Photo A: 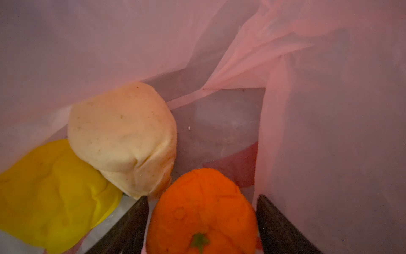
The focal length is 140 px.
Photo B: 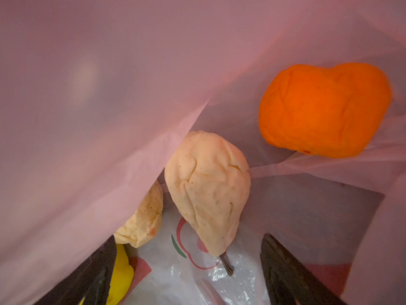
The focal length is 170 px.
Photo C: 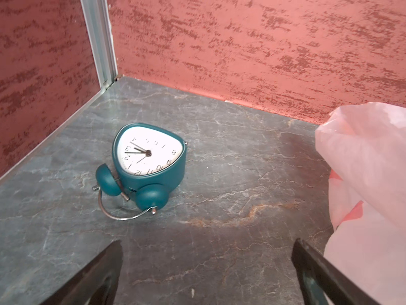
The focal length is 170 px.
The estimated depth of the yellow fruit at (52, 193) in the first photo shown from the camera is 8 centimeters.
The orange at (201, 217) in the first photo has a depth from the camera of 8 centimeters.
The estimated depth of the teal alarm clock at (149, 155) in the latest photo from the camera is 21 centimeters.
